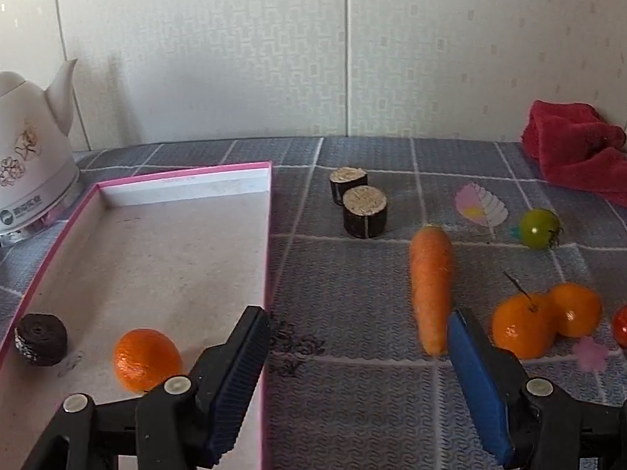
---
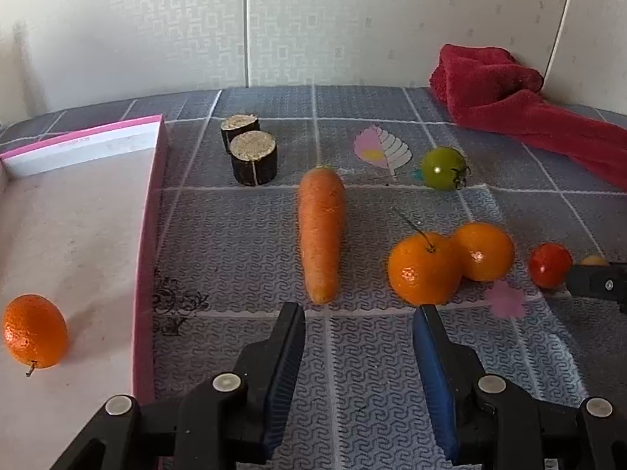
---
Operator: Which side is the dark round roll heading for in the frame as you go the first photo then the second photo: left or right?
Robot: Left
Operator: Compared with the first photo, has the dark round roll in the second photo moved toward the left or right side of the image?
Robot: Left
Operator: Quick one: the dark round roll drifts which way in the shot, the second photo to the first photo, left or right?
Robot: Right
